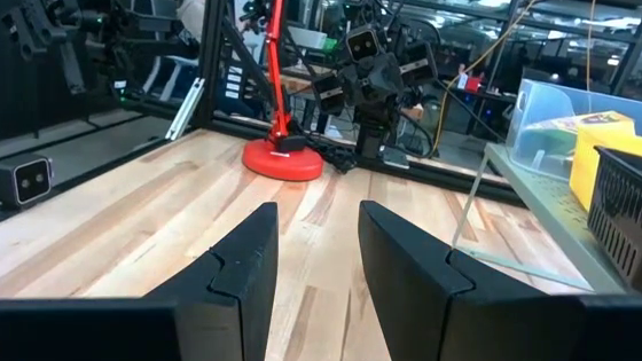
Should the jaws be shifted right to match up with the basket seen at (626, 199)? (Y/N)

Y

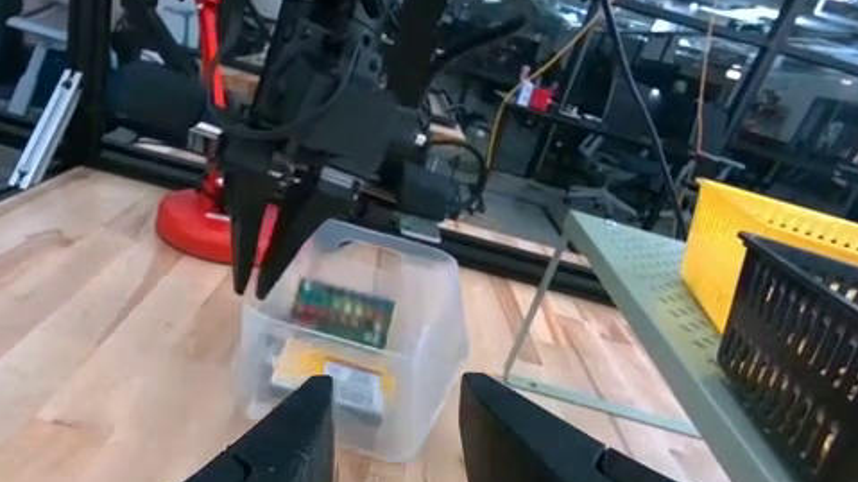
Should the jaws be shifted right to match up with the basket seen at (826, 344)? (Y/N)

Y

